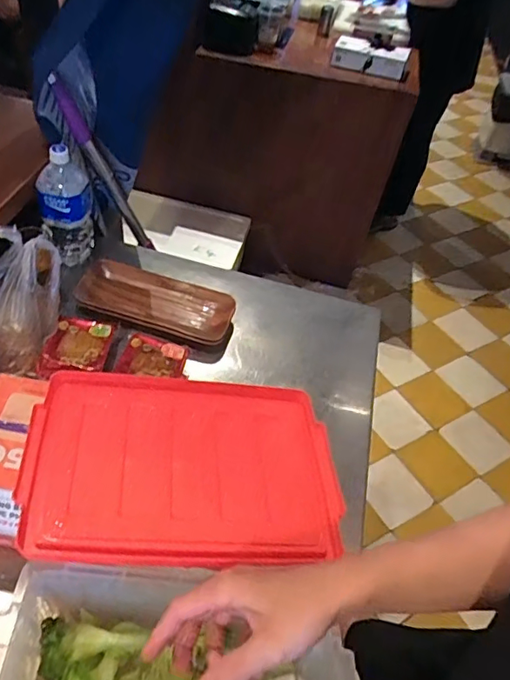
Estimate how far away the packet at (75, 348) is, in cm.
80.0
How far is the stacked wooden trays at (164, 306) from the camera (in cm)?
90.0
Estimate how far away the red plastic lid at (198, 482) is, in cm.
55.1
